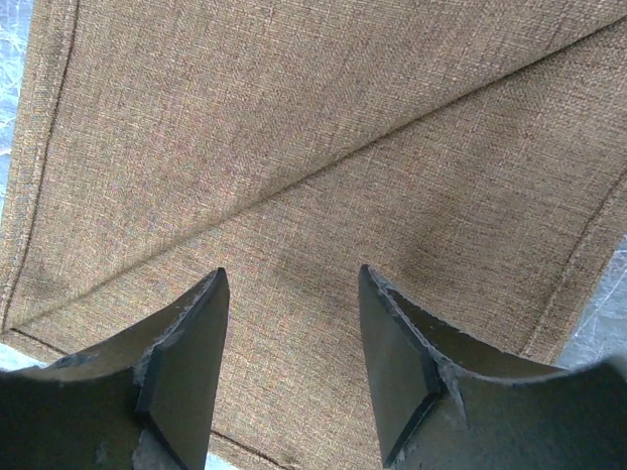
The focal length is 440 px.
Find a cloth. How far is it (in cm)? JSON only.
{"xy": [285, 134], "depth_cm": 16.9}
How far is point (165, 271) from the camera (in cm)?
19.6
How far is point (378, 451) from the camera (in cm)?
18.0
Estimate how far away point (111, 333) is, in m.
0.211
